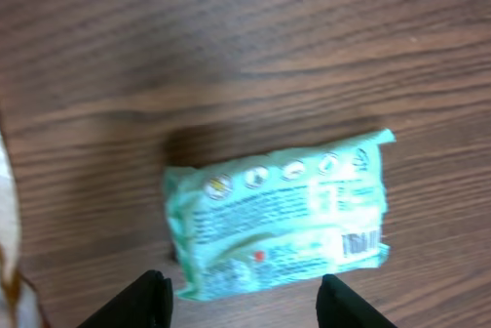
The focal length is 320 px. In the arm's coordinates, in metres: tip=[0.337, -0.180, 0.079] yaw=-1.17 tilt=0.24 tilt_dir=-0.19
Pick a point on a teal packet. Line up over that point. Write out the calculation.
Teal packet: at (276, 213)
Going straight down, the gripper lands at: (223, 216)
Offset right in the picture ≈ 0.027 m
Offset up in the picture ≈ -0.002 m
Picture right, in the arm's axes = (cos(yaw), sin(yaw)) = (cos(-1.17), sin(-1.17)) = (0.390, -0.921)
Picture up, in the arm's axes = (-sin(yaw), cos(yaw)) = (0.921, 0.390)
Move = offset right · picture right + offset up · picture up = 0.027 · (0.390, -0.921) + (-0.002) · (0.921, 0.390) = (0.009, -0.026) m
New position = tip + move = (0.337, -0.180) + (0.009, -0.026) = (0.346, -0.206) m
Length of the move = √(0.009² + (-0.026)²) = 0.028 m
Lined up before moving (within 0.02 m)? 0.028 ≥ 0.02, so no
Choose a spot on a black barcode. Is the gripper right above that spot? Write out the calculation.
Black barcode: at (360, 243)
Going straight down, the gripper lands at: (223, 216)
Offset right in the picture ≈ 0.076 m
Offset up in the picture ≈ -0.021 m
Picture right, in the arm's axes = (cos(yaw), sin(yaw)) = (cos(-1.17), sin(-1.17)) = (0.390, -0.921)
Picture up, in the arm's axes = (-sin(yaw), cos(yaw)) = (0.921, 0.390)
Move = offset right · picture right + offset up · picture up = 0.076 · (0.390, -0.921) + (-0.021) · (0.921, 0.390) = (0.010, -0.078) m
New position = tip + move = (0.337, -0.180) + (0.010, -0.078) = (0.347, -0.258) m
Length of the move = √(0.010² + (-0.078)²) = 0.079 m
Lined up (within 0.02 m)? 0.079 ≥ 0.02, so no
